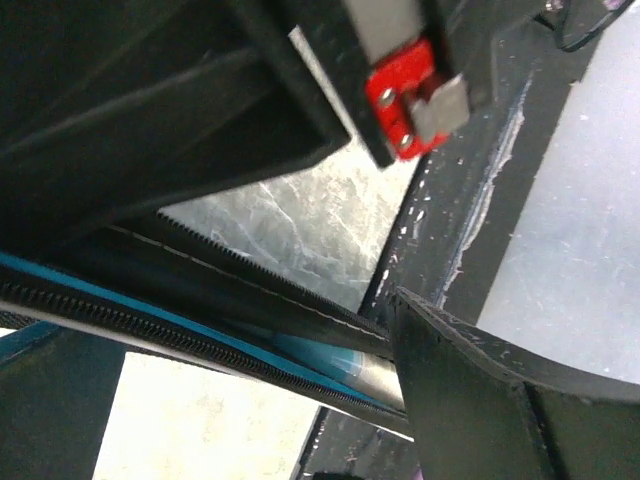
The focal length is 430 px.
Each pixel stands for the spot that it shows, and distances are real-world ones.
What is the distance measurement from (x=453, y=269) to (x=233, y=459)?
0.769 ft

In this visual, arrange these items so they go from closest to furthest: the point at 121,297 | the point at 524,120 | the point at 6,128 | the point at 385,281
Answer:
1. the point at 6,128
2. the point at 121,297
3. the point at 385,281
4. the point at 524,120

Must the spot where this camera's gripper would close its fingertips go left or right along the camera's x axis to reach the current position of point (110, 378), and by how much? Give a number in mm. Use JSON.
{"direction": "left", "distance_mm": 42}

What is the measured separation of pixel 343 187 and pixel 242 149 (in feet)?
0.812

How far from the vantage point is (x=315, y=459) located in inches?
13.99

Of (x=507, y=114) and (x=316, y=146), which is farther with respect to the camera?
(x=507, y=114)

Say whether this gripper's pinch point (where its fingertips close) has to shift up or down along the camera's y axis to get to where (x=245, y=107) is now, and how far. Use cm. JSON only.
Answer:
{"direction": "up", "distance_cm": 4.0}

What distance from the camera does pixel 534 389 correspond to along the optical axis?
0.228ft

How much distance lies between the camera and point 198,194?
0.253 ft

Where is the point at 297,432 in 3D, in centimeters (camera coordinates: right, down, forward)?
(-1.8, 15.4, 34.2)

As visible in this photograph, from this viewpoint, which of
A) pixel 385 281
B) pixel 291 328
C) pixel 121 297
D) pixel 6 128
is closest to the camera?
pixel 6 128

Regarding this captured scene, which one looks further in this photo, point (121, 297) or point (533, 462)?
point (121, 297)

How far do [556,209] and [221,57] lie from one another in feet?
1.450

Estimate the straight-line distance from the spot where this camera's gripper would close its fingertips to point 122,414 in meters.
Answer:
0.191

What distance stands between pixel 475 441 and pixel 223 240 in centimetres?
22.0

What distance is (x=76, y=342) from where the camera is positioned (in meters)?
0.102

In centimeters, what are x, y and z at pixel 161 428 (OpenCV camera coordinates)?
(-10.9, 13.0, 28.6)

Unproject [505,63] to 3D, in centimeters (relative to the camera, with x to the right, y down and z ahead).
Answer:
(14.8, -14.1, 36.0)

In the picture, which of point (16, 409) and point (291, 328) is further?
point (291, 328)

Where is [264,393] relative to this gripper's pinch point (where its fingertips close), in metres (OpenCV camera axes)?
(-0.021, 0.097, 0.173)

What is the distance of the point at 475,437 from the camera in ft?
0.283

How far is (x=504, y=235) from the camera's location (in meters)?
0.399

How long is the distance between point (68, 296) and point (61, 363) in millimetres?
18

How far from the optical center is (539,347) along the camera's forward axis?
460mm

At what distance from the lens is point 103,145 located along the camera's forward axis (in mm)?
68

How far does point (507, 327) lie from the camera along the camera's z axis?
429 mm

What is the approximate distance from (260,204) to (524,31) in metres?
0.260
